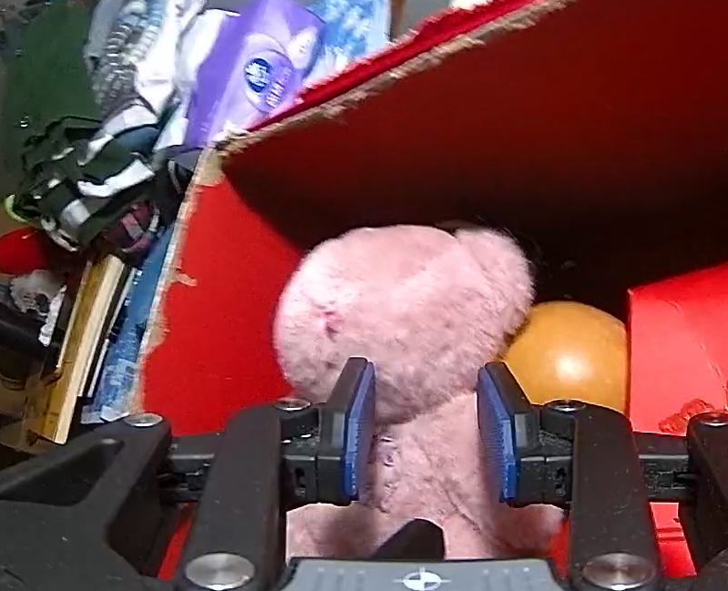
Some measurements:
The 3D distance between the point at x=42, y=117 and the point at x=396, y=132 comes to 20 inches.
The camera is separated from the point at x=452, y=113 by 7 inches.
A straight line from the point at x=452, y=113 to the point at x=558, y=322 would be 3 inches long.
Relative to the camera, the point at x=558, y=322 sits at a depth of 7 inches.
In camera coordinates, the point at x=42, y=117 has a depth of 23 inches.
